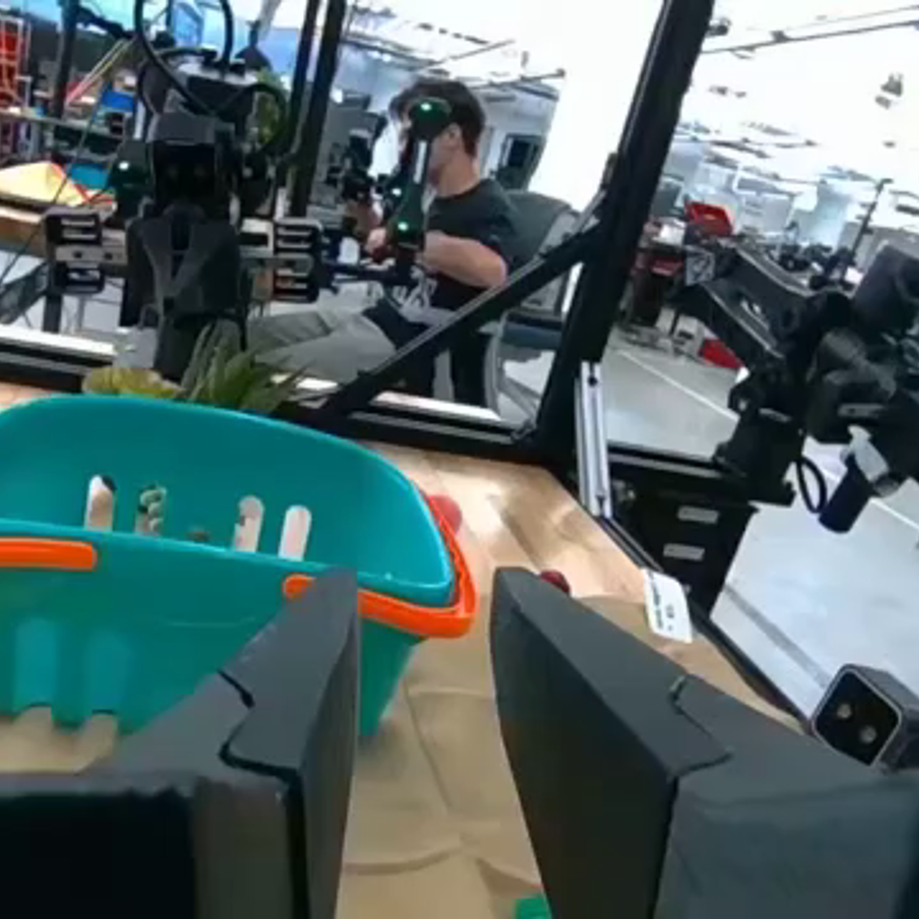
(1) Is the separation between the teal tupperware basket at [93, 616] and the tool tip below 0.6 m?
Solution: Yes.
